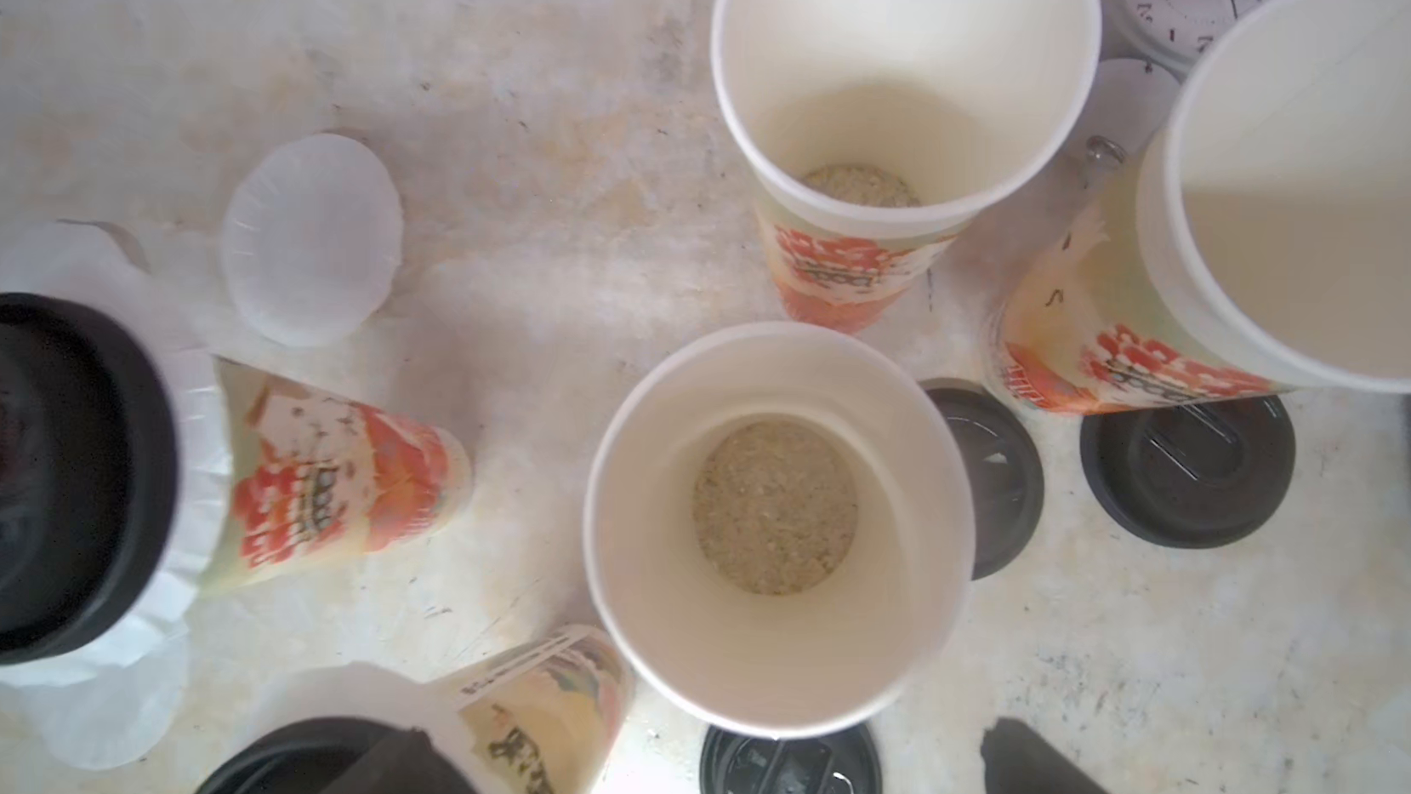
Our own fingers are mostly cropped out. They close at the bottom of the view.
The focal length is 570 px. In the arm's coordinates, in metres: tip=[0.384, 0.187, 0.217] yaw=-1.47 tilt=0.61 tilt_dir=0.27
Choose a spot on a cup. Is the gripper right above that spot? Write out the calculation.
Cup: at (908, 60)
Where the gripper would land: (722, 714)
Error right in the image ≈ 0.054 m
Error up in the image ≈ 0.168 m
Image right, in the arm's axes = (cos(yaw), sin(yaw)) = (cos(-1.47), sin(-1.47)) = (0.101, -0.995)
Image up, in the arm's axes = (-sin(yaw), cos(yaw)) = (0.995, 0.101)
Move = error right * image right + error up * image up = 0.054 * (0.101, -0.995) + 0.168 * (0.995, 0.101) = (0.173, -0.037) m
Goal = tip + move = (0.384, 0.187) + (0.173, -0.037) = (0.557, 0.150) m
Length of the move = sqrt(0.173^2 + (-0.037)^2) = 0.177 m
Lined up (within 0.02 m)? 0.177 >= 0.02, so no
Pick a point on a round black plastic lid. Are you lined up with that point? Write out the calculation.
Round black plastic lid: at (993, 440)
Where the gripper would land: (722, 714)
Error right in the image ≈ 0.118 m
Error up in the image ≈ 0.081 m
Image right, in the arm's axes = (cos(yaw), sin(yaw)) = (cos(-1.47), sin(-1.47)) = (0.101, -0.995)
Image up, in the arm's axes = (-sin(yaw), cos(yaw)) = (0.995, 0.101)
Move = error right * image right + error up * image up = 0.118 * (0.101, -0.995) + 0.081 * (0.995, 0.101) = (0.093, -0.109) m
Goal = tip + move = (0.384, 0.187) + (0.093, -0.109) = (0.477, 0.078) m
Length of the move = sqrt(0.093^2 + (-0.109)^2) = 0.143 m
Lined up (within 0.02 m)? 0.143 >= 0.02, so no
